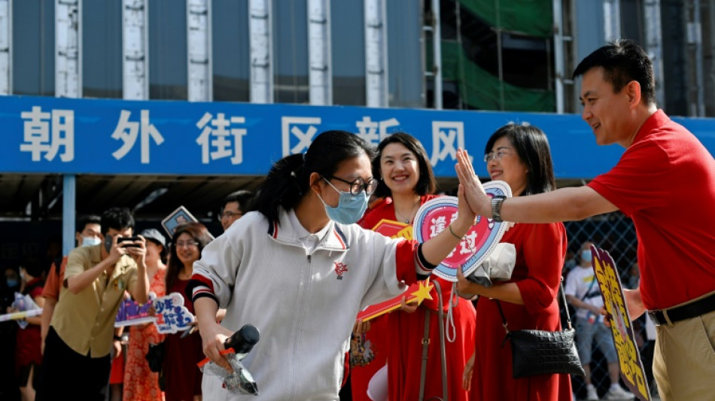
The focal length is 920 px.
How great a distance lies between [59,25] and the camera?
14.3m

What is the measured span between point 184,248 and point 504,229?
3317mm

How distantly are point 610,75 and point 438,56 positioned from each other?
13371mm

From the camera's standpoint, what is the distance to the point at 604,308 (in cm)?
375

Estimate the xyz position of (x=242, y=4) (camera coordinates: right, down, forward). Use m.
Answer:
(-1.89, -3.23, 15.19)

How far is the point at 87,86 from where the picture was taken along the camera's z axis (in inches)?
567

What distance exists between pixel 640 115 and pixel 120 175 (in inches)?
243

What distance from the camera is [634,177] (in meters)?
3.10

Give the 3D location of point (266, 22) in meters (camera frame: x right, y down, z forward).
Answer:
(-1.52, -2.96, 15.25)

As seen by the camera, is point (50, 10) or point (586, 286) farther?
point (50, 10)

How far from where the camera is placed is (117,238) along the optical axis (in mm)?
6512

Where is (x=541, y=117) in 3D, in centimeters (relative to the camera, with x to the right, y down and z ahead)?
(180, -81, 899)

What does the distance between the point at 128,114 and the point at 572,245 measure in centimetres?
580

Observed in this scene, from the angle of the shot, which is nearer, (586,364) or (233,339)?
(233,339)

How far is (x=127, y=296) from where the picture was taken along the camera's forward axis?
291 inches

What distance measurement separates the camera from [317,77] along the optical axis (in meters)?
15.4

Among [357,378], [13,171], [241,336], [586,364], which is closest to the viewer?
[241,336]

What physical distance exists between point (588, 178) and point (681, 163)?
624 centimetres

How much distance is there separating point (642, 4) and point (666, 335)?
15878mm

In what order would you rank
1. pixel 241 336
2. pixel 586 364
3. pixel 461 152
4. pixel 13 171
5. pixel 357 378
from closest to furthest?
pixel 241 336, pixel 461 152, pixel 357 378, pixel 13 171, pixel 586 364

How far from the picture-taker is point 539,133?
14.7ft

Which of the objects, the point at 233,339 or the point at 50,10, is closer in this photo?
the point at 233,339

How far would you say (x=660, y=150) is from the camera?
3104mm
